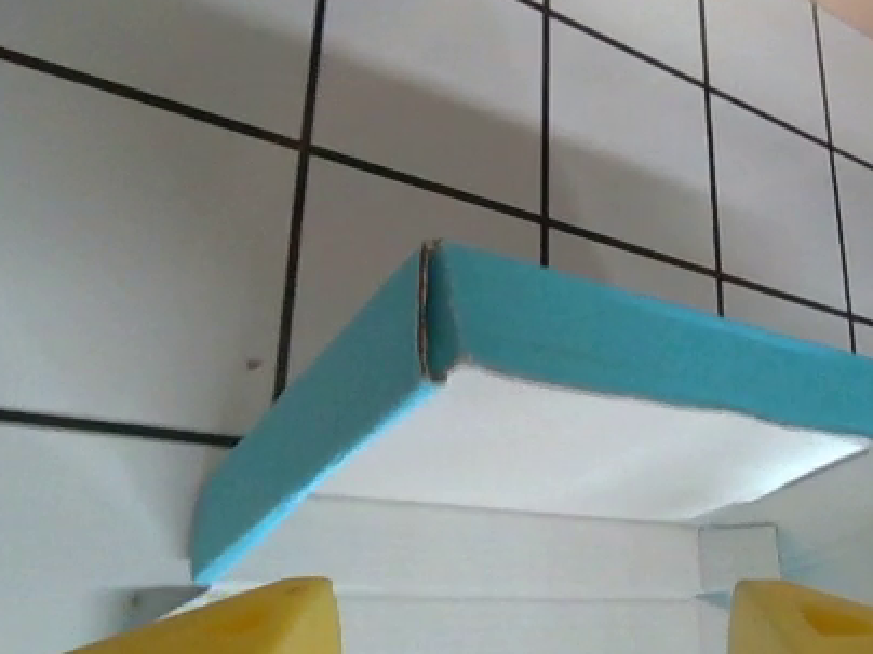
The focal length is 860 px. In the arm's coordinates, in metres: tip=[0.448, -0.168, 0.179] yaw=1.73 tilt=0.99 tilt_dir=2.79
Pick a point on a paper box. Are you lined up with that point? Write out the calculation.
Paper box: pixel (515, 616)
Spot straight below the gripper: (138, 620)
Offset right in the image ≈ 0.120 m
Offset up in the image ≈ 0.003 m
Image right, in the arm's axes = (cos(yaw), sin(yaw)) = (cos(1.73), sin(1.73)) = (-0.159, 0.987)
Image up, in the arm's axes = (-sin(yaw), cos(yaw)) = (-0.987, -0.159)
Move = offset right · image right + offset up · image up = 0.120 · (-0.159, 0.987) + 0.003 · (-0.987, -0.159) = (-0.022, 0.118) m
Target = tip + move = (0.448, -0.168) + (-0.022, 0.118) = (0.426, -0.050) m
Distance to move = √((-0.022)² + 0.118²) = 0.120 m
Lined up (within 0.02 m)? 0.120 ≥ 0.02, so no
